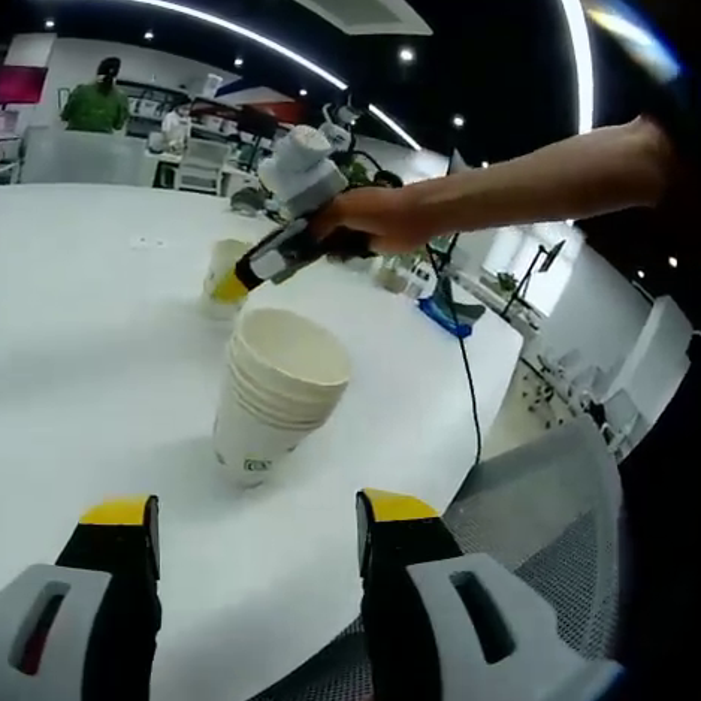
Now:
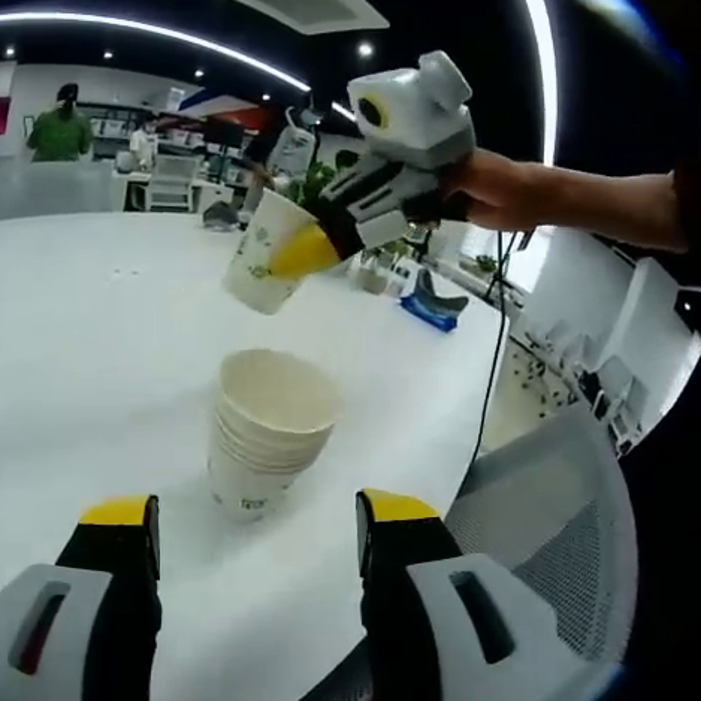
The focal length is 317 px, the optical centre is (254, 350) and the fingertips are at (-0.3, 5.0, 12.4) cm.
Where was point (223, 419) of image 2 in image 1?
[239, 368]
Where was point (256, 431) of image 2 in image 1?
[272, 379]
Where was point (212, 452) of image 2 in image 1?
[221, 410]
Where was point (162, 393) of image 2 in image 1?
[173, 355]
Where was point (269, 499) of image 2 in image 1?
[273, 462]
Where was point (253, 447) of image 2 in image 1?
[265, 396]
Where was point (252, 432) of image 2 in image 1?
[268, 380]
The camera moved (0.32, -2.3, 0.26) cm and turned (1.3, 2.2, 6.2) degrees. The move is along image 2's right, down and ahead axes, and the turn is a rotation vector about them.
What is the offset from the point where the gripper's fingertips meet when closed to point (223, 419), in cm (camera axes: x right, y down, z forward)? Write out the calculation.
Match in image 1: (239, 368)
Lens distortion: small
Corrected for the turn = (239, 368) rotated by (-1.3, -2.2, -6.2) degrees = (229, 377)
Shift in y = 377 - 419 = -42 px
Pixels from centre = 377 - 350 = 27 px
Depth = (focal length · move down - pixels from centre · move ahead) / shift = (317 · (-2.3) - 27 · 0.26) / (-42) = (-729.1 - 7.02) / (-42) = -736.12 / (-42) = 17.5 cm
Right of the camera = (x - centre x) · depth / focal length = (223 - 254) · 17.5 / 317 = -1.7 cm
Down from the camera = (y - centre y) · depth / focal length = (419 - 350) · 17.5 / 317 = 3.8 cm
From the fingertips = (right, down, depth) - fingertips = (-1.7, 3.8, 17.5) - (-0.3, 5.0, 12.4) = (-1.4, -1.2, 5.1) cm
If I closed now, would that point be between the fingertips? no
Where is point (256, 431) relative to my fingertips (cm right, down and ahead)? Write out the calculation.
Match in image 1: (272, 379)
Lens distortion: small
Corrected for the turn = (272, 379) rotated by (-1.3, -2.2, -6.2) degrees = (263, 385)
Shift in y = 385 - 431 = -46 px
Pixels from centre = 385 - 350 = 35 px
Depth = (focal length · move down - pixels from centre · move ahead) / shift = (317 · (-2.3) - 35 · 0.26) / (-46) = (-729.1 - 9.1) / (-46) = -738.2 / (-46) = 16.0 cm
Right of the camera = (x - centre x) · depth / focal length = (256 - 254) · 16.0 / 317 = 0.1 cm
Down from the camera = (y - centre y) · depth / focal length = (431 - 350) · 16.0 / 317 = 4.1 cm
From the fingertips = (right, down, depth) - fingertips = (0.1, 4.1, 16.0) - (-0.3, 5.0, 12.4) = (0.4, -0.9, 3.6) cm
If I closed now, would that point be between the fingertips? no
